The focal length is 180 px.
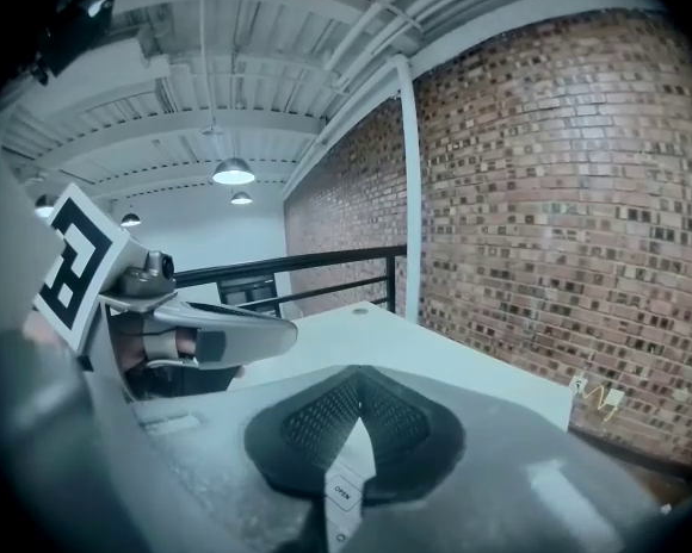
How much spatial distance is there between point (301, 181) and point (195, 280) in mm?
3490

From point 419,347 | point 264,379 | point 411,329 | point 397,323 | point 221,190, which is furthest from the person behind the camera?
point 221,190

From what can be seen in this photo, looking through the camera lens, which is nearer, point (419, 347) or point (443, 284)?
point (419, 347)

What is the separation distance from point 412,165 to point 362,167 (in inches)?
33.97

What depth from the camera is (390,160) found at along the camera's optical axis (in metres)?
1.361

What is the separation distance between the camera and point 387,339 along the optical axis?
52.6 cm

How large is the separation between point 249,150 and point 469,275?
13.582 ft

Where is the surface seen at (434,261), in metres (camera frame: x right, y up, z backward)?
(0.624, 0.106, -1.178)

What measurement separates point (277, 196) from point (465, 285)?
560.3 centimetres

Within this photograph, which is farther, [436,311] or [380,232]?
[380,232]

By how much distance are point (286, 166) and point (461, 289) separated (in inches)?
171.16

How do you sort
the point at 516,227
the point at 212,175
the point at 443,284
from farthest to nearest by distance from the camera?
1. the point at 212,175
2. the point at 443,284
3. the point at 516,227

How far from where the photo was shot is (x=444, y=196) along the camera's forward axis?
1.016 meters

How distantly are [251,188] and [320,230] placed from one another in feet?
11.303

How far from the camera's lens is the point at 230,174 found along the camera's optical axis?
1.737m

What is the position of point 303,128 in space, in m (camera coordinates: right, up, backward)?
(-0.643, 2.101, -2.133)

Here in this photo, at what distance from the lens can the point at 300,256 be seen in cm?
97.8

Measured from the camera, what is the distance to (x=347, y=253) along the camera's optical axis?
1107 millimetres

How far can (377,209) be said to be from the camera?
163.0 centimetres

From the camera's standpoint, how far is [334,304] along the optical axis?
2814 millimetres

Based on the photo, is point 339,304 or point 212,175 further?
point 339,304

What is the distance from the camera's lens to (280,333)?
0.126 m

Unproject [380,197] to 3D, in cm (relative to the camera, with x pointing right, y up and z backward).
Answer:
(30.6, 73.6, -156.7)
